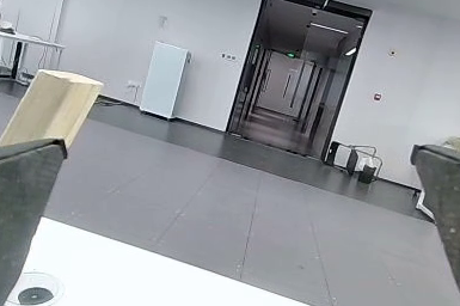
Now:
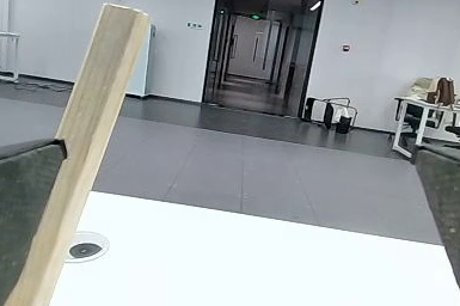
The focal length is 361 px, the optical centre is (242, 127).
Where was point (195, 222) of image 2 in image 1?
[163, 277]
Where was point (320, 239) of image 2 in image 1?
out of view
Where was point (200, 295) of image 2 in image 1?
out of view
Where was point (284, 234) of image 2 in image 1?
out of view
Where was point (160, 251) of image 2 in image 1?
out of view
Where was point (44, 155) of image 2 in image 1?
on the gripper
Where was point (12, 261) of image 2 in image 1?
on the gripper
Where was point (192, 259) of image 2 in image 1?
out of view
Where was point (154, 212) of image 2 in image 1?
[125, 259]
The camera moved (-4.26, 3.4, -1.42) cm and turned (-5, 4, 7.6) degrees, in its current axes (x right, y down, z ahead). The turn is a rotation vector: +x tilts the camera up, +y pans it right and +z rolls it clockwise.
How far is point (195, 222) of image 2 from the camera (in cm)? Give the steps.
Match in image 1: (163, 277)
Lens distortion: small
Corrected for the turn = (163, 277) rotated by (5, -4, -7.6) degrees = (158, 254)
Shift in x = 158 - 195 = -37 px
Pixels from centre = 158 - 242 = -84 px
Depth = (focal length * move right - pixels from centre * move ahead) / shift = (361 * (-4.26) - (-84) * (-1.42)) / (-37) = (-1537.86 - 119.28) / (-37) = -1657.14 / (-37) = 44.8 cm
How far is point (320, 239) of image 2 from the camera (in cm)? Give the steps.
Match in image 1: out of view, so can't triangulate
Estimated depth: about 46.0 cm
